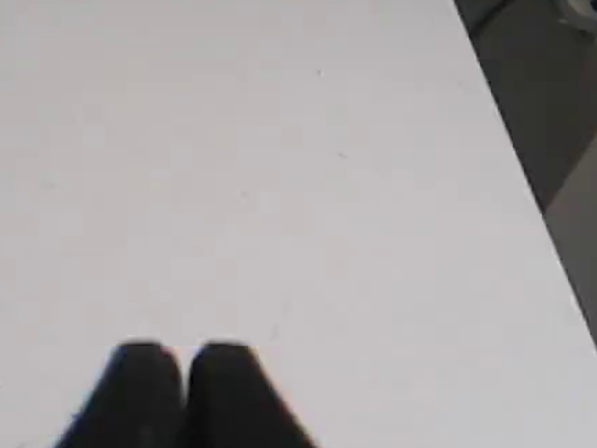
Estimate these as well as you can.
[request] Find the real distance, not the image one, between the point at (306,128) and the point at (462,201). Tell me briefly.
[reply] Around 0.072 m.
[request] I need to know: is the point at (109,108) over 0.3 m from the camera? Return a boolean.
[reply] true
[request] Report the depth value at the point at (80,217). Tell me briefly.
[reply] It's 0.425 m away.
